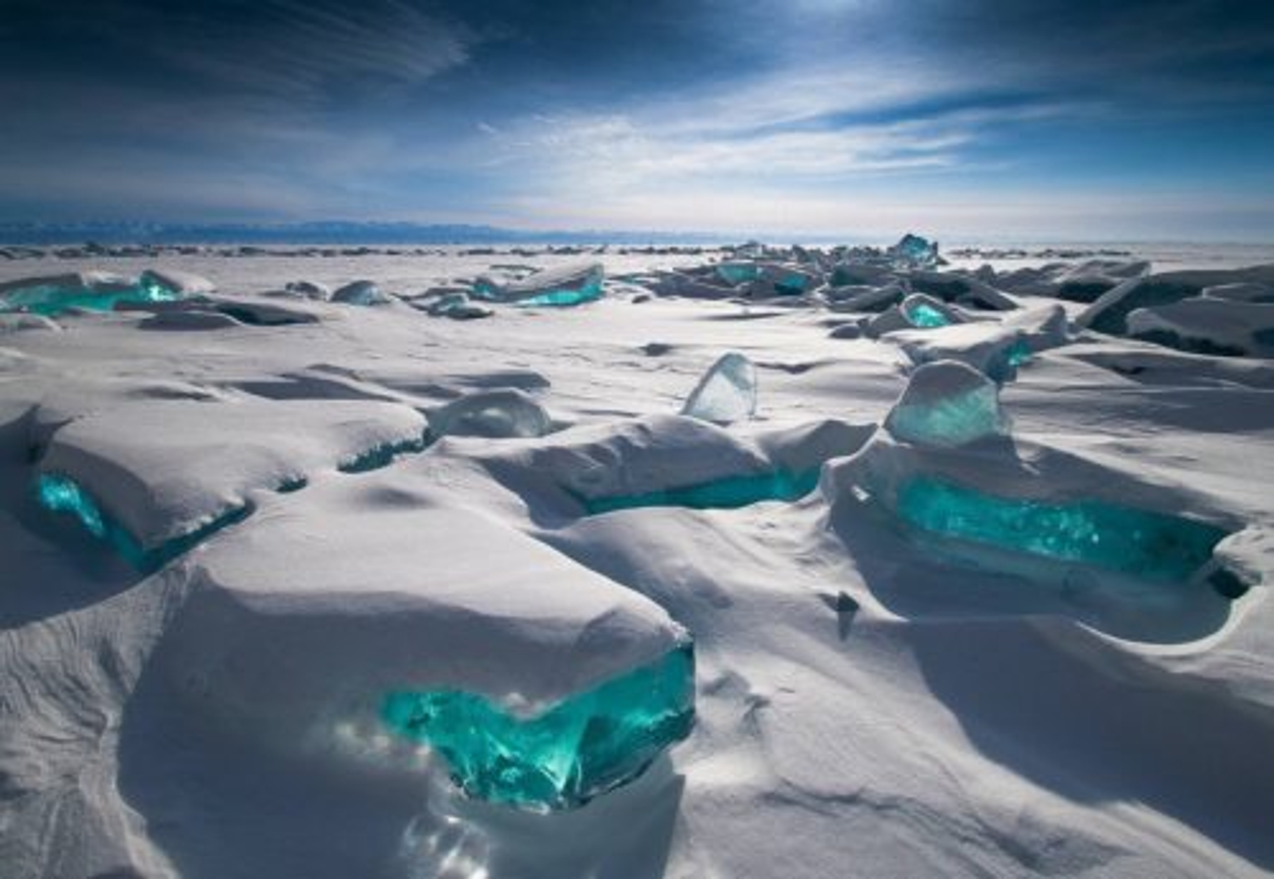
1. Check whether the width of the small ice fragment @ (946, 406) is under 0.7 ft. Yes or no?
No.
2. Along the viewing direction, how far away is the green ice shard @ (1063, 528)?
6.9 ft.
